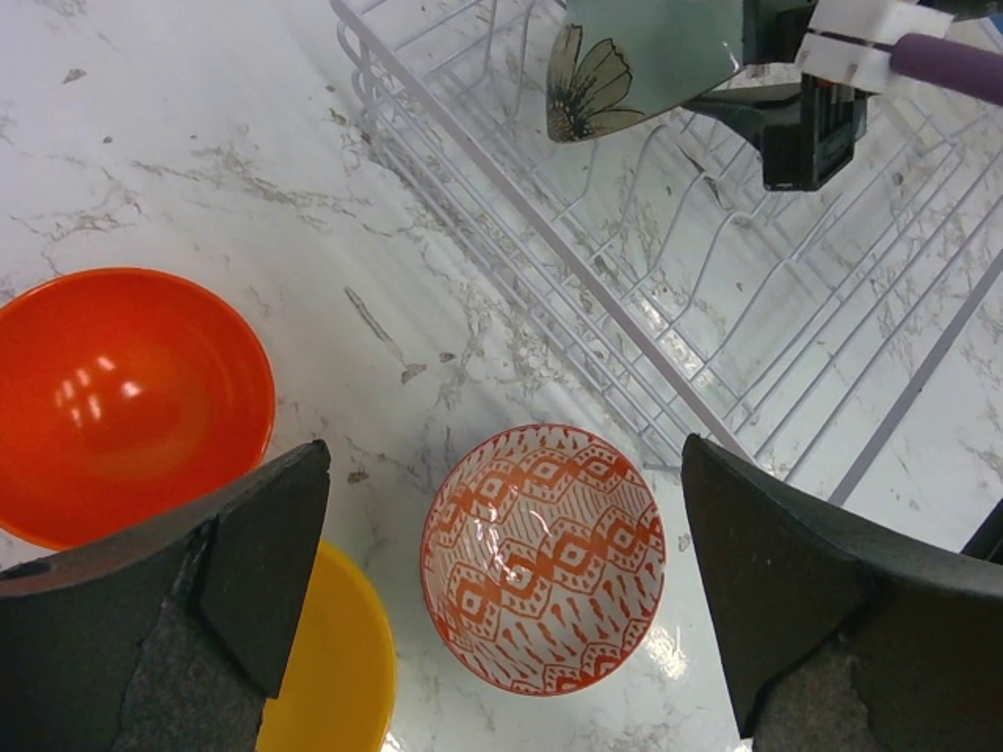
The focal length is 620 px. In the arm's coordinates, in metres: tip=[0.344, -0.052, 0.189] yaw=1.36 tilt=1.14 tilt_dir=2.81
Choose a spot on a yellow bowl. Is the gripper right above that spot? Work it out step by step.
Yellow bowl: pixel (333, 705)
Where the gripper would land: (435, 488)
Error right in the picture ≈ -0.038 m
Error up in the picture ≈ -0.087 m
Picture right, in the arm's axes = (cos(yaw), sin(yaw)) = (cos(1.36), sin(1.36)) = (0.209, 0.978)
Picture up, in the arm's axes = (-sin(yaw), cos(yaw)) = (-0.978, 0.209)
Move = error right × picture right + error up × picture up = -0.038 × (0.209, 0.978) + (-0.087) × (-0.978, 0.209) = (0.077, -0.055) m
Target = tip + move = (0.344, -0.052) + (0.077, -0.055) = (0.421, -0.107) m
Distance to move = √(0.077² + (-0.055)²) = 0.095 m
Lined up (within 0.02 m)? 0.095 ≥ 0.02, so no
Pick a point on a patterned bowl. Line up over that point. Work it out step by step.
Patterned bowl: pixel (544, 541)
Where the gripper would land: (435, 488)
Error right in the picture ≈ 0.064 m
Error up in the picture ≈ -0.023 m
Picture right, in the arm's axes = (cos(yaw), sin(yaw)) = (cos(1.36), sin(1.36)) = (0.209, 0.978)
Picture up, in the arm's axes = (-sin(yaw), cos(yaw)) = (-0.978, 0.209)
Move = error right × picture right + error up × picture up = 0.064 × (0.209, 0.978) + (-0.023) × (-0.978, 0.209) = (0.036, 0.058) m
Target = tip + move = (0.344, -0.052) + (0.036, 0.058) = (0.380, 0.006) m
Distance to move = √(0.036² + 0.058²) = 0.068 m
Lined up before moving (within 0.02 m)? 0.068 ≥ 0.02, so no
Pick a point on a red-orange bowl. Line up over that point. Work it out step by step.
Red-orange bowl: pixel (137, 387)
Where the gripper would land: (435, 488)
Error right in the picture ≈ -0.129 m
Error up in the picture ≈ 0.043 m
Picture right, in the arm's axes = (cos(yaw), sin(yaw)) = (cos(1.36), sin(1.36)) = (0.209, 0.978)
Picture up, in the arm's axes = (-sin(yaw), cos(yaw)) = (-0.978, 0.209)
Move = error right × picture right + error up × picture up = -0.129 × (0.209, 0.978) + 0.043 × (-0.978, 0.209) = (-0.069, -0.117) m
Target = tip + move = (0.344, -0.052) + (-0.069, -0.117) = (0.275, -0.169) m
Distance to move = √((-0.069)² + (-0.117)²) = 0.136 m
Lined up before moving (within 0.02 m)? 0.136 ≥ 0.02, so no
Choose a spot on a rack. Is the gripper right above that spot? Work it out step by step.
Rack: pixel (778, 325)
Where the gripper would land: (435, 488)
Error right in the picture ≈ 0.234 m
Error up in the picture ≈ 0.114 m
Picture right, in the arm's axes = (cos(yaw), sin(yaw)) = (cos(1.36), sin(1.36)) = (0.209, 0.978)
Picture up, in the arm's axes = (-sin(yaw), cos(yaw)) = (-0.978, 0.209)
Move = error right × picture right + error up × picture up = 0.234 × (0.209, 0.978) + 0.114 × (-0.978, 0.209) = (-0.063, 0.253) m
Target = tip + move = (0.344, -0.052) + (-0.063, 0.253) = (0.281, 0.201) m
Distance to move = √((-0.063)² + 0.253²) = 0.261 m
Lined up (within 0.02 m)? 0.261 ≥ 0.02, so no
